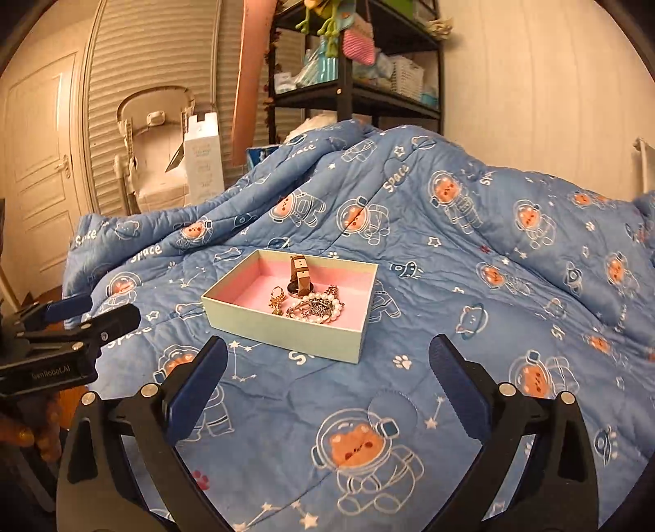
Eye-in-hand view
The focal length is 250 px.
Of the watch at (x=299, y=279) and the box at (x=287, y=332), the one farther from the camera is the watch.
The camera sees pixel (x=332, y=135) at a depth of 58.3 centimetres.
The estimated depth of pixel (x=149, y=317) from the camera is 29.8 centimetres.
Looking through the camera, pixel (x=267, y=391) is about 22.3 centimetres away.
